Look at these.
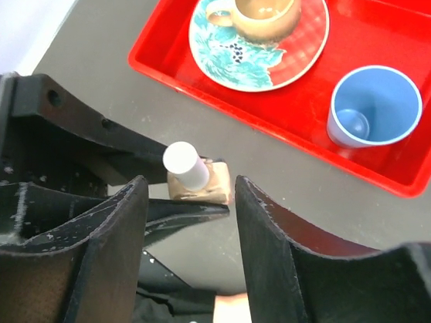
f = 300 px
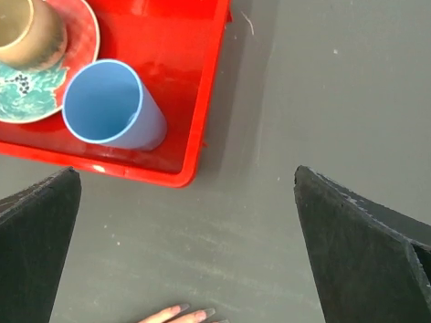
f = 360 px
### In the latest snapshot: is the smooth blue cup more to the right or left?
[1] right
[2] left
[2] left

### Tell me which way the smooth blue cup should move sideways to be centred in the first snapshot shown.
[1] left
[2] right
[1] left

